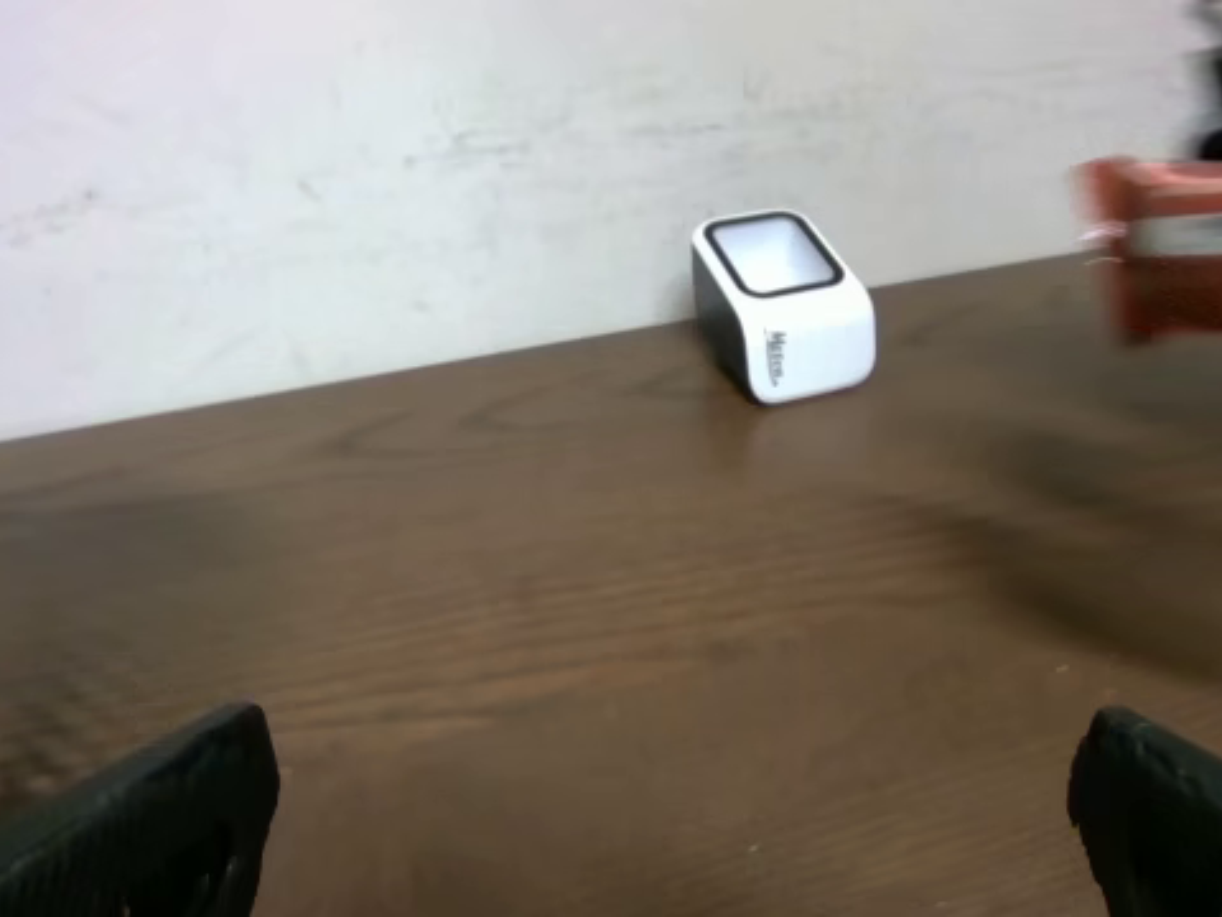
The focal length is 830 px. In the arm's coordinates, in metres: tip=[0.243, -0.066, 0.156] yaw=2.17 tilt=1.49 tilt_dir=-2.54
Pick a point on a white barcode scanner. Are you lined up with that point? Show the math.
White barcode scanner: pixel (782, 301)
Spot straight below the gripper: below the image
Offset right in the image ≈ 0.063 m
Offset up in the image ≈ 0.411 m
Image right, in the arm's axes = (cos(yaw), sin(yaw)) = (cos(2.17), sin(2.17)) = (-0.564, 0.826)
Image up, in the arm's axes = (-sin(yaw), cos(yaw)) = (-0.826, -0.564)
Move = offset right × image right + offset up × image up = 0.063 × (-0.564, 0.826) + 0.411 × (-0.826, -0.564) = (-0.375, -0.180) m
Goal = tip + move = (0.243, -0.066) + (-0.375, -0.180) = (-0.132, -0.246) m
Distance to move = √((-0.375)² + (-0.180)²) = 0.416 m
Lined up (within 0.02 m)? 0.416 ≥ 0.02, so no
